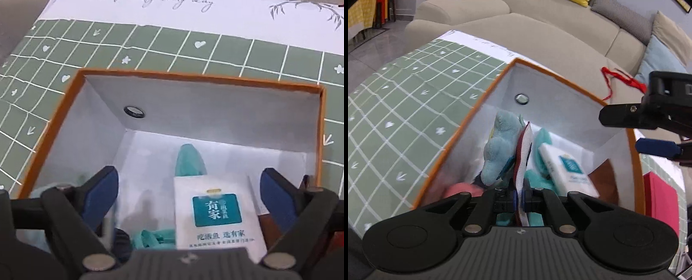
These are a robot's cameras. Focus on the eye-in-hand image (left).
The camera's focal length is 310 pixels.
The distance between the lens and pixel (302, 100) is 8.1 in.
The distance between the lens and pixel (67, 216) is 3.4 in.
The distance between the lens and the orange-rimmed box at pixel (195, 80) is 9.1 in.
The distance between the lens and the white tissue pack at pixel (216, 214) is 9.5 in.
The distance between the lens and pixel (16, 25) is 30.5 in.
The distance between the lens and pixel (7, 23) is 31.1 in.
